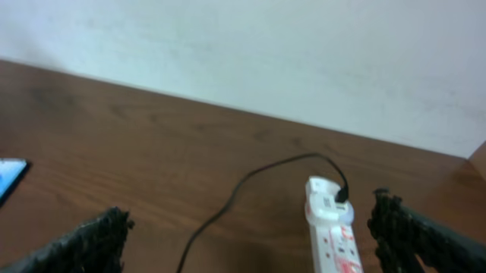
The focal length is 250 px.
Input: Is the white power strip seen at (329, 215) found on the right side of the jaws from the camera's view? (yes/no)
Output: yes
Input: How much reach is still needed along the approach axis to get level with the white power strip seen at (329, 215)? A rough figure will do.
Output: roughly 21 centimetres
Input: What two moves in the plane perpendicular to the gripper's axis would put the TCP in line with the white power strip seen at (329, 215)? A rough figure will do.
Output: right: 13 centimetres, down: 19 centimetres
